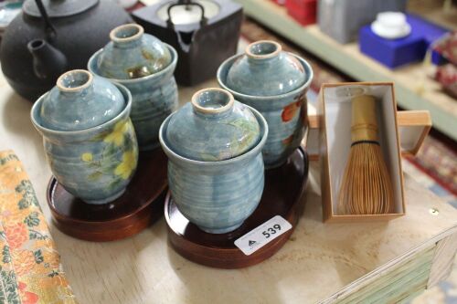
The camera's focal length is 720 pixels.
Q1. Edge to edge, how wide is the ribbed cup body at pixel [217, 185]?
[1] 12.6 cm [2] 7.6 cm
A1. 2

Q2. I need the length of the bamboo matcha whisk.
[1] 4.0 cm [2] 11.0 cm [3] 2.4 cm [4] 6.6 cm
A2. 2

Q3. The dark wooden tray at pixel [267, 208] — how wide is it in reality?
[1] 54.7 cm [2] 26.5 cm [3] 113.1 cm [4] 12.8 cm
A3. 4

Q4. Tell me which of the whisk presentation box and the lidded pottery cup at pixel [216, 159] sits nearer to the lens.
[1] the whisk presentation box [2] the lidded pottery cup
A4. 2

